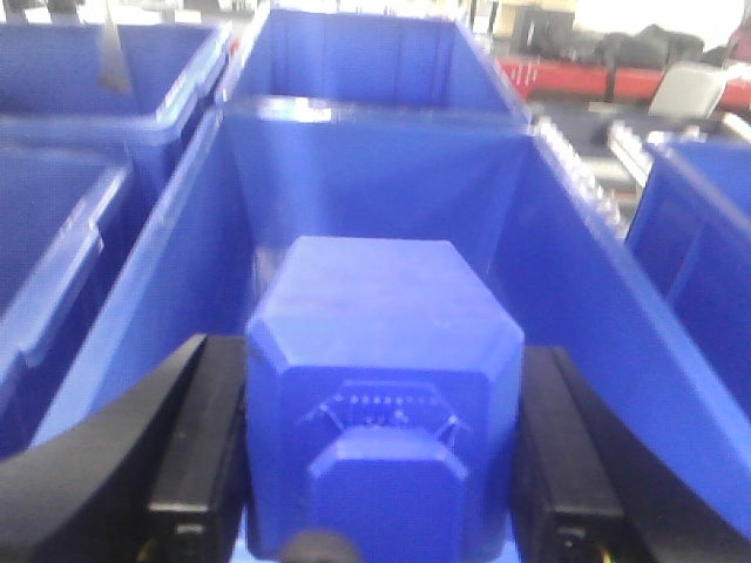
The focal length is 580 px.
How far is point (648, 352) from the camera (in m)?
0.37
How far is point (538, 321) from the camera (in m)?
0.55
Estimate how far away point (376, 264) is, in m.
0.11
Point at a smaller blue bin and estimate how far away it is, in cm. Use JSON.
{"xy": [400, 63], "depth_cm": 98.1}
